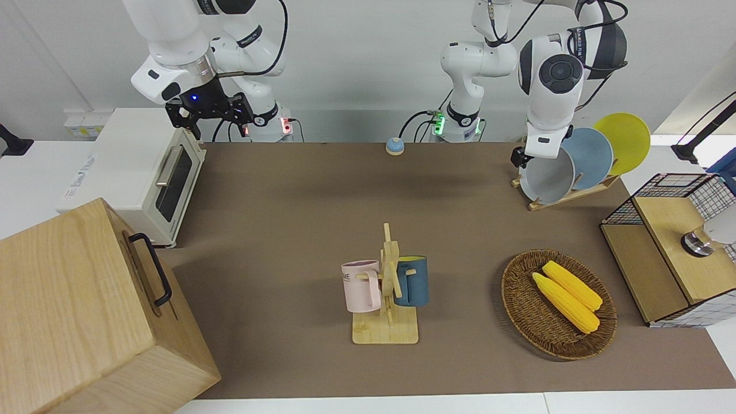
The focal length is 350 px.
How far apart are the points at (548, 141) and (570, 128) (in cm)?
14.8
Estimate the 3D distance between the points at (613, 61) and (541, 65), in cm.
14.1
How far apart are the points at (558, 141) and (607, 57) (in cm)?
16.9
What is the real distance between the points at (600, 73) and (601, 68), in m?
0.013
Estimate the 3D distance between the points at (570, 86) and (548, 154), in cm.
16.1
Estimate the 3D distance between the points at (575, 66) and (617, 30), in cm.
12.5
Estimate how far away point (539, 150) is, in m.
0.742
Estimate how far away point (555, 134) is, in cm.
73.0
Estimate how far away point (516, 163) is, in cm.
88.8
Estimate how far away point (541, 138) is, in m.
0.739
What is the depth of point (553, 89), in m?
0.624
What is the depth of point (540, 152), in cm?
74.1
